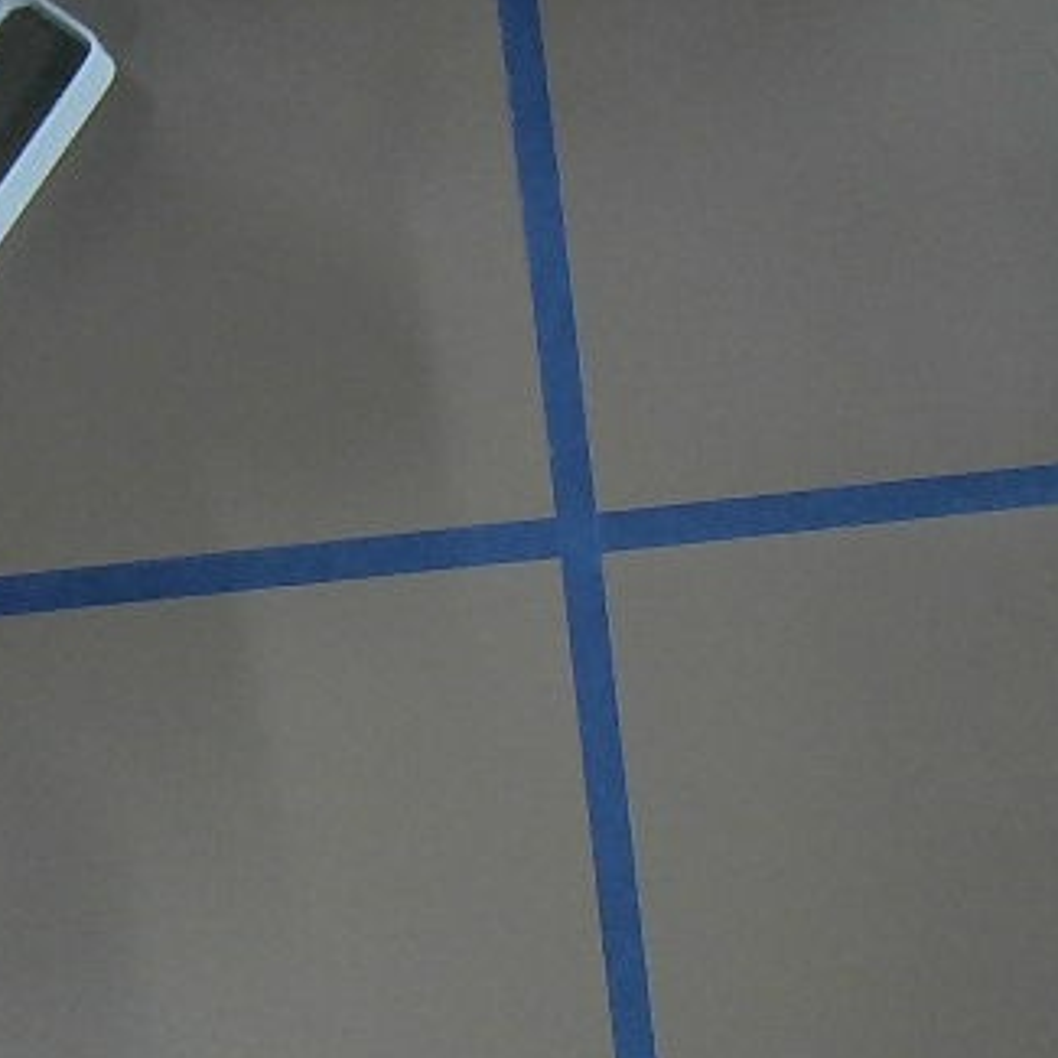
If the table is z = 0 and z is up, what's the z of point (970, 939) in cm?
~0.0 centimetres
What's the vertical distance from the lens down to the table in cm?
~35.8 centimetres
